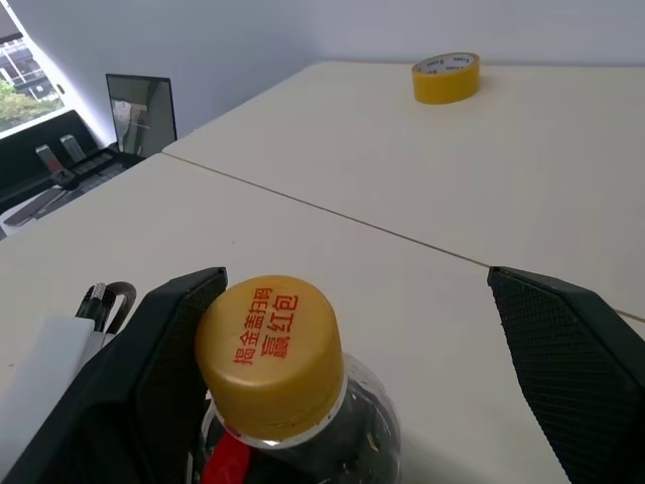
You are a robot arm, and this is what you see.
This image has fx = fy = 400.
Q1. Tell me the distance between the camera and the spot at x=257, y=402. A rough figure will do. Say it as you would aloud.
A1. seventy-five millimetres

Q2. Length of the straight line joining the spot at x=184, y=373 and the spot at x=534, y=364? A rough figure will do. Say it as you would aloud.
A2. seventy millimetres

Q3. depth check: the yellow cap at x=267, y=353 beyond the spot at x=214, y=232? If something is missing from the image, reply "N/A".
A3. no

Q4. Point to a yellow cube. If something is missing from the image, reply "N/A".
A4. N/A

